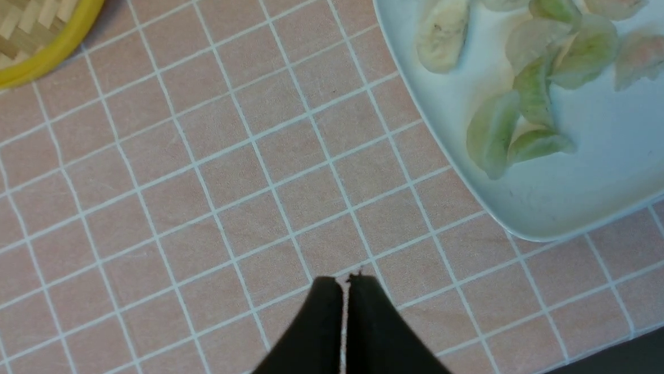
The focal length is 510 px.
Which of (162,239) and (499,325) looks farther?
(162,239)

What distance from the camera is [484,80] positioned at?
1.197 feet

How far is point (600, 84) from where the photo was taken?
0.359 m

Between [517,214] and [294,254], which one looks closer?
[517,214]

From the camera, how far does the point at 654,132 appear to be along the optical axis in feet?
1.160

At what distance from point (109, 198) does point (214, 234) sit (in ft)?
0.286

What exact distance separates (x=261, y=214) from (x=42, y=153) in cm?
18.0

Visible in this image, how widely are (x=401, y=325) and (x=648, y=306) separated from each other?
0.333m

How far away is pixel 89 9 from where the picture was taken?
1.239 ft

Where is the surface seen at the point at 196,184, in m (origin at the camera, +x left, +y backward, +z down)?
(0.102, -0.386, -0.002)

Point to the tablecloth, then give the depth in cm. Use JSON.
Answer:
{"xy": [195, 203], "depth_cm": 38.5}

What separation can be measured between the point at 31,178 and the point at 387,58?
28.9 centimetres

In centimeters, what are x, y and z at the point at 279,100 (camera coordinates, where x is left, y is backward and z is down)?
(4.0, -38.5, -6.5)

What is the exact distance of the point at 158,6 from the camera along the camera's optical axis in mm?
401

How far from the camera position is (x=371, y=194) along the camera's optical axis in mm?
373

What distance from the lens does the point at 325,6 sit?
0.388 metres

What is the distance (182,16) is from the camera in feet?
1.308
